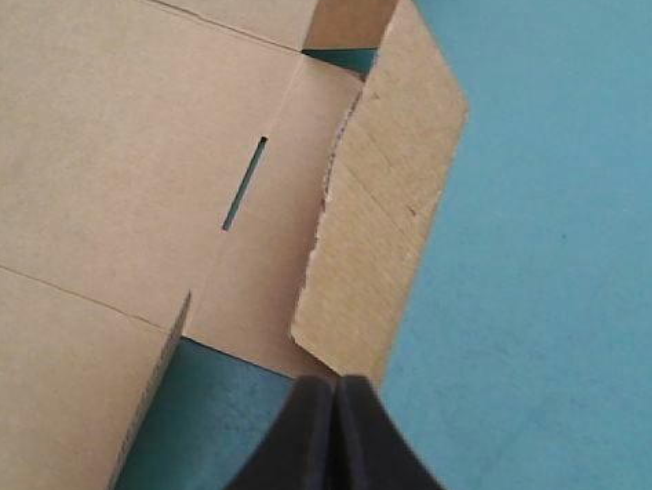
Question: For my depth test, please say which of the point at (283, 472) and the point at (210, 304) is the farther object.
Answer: the point at (210, 304)

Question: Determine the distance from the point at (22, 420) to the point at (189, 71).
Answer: 20.7 cm

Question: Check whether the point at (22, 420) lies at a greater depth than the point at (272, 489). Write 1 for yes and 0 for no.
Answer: 1

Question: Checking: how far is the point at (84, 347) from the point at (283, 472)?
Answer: 27.8 cm

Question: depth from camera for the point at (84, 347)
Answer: 33.9 cm

